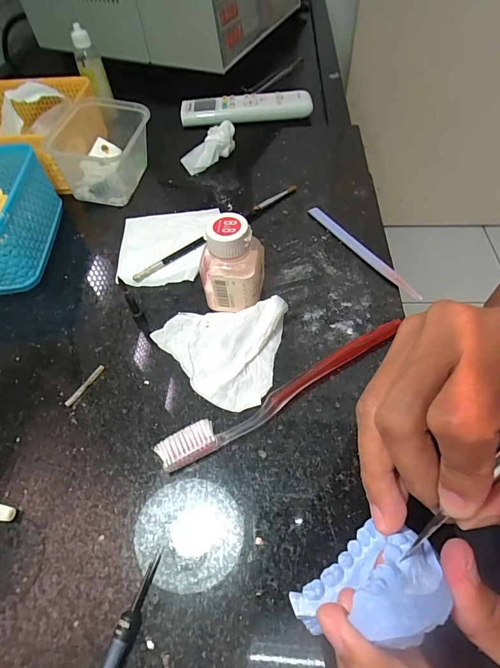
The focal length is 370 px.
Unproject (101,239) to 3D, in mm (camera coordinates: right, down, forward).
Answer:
(-144, -92, 356)

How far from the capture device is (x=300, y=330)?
0.280m

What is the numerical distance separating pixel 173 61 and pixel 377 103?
0.789m

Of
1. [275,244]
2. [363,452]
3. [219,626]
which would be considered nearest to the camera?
[363,452]

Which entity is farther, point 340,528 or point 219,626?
point 340,528

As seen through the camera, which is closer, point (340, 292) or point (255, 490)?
point (255, 490)

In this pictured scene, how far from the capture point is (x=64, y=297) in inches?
12.39

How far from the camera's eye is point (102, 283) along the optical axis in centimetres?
31.4

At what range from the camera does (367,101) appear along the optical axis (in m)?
1.057

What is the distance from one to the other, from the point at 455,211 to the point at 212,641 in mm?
1552

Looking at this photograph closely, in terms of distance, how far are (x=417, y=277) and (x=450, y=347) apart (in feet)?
5.286

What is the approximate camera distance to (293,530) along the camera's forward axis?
20.4cm

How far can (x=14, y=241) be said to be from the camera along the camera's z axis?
29.4cm

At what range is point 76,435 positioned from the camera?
243mm

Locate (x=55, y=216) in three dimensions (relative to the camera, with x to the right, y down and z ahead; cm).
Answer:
(-18.9, -11.4, 35.7)

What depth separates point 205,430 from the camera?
22.8 centimetres

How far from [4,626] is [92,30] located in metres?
0.699

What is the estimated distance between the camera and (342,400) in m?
0.247

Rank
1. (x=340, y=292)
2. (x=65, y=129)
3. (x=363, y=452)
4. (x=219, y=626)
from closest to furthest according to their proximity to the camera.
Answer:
(x=363, y=452), (x=219, y=626), (x=340, y=292), (x=65, y=129)

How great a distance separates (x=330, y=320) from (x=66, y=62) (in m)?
0.666

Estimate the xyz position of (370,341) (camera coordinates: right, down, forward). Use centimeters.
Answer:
(8.5, 0.6, 26.1)

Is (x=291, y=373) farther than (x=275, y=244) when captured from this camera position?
No

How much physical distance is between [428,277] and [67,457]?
5.377ft
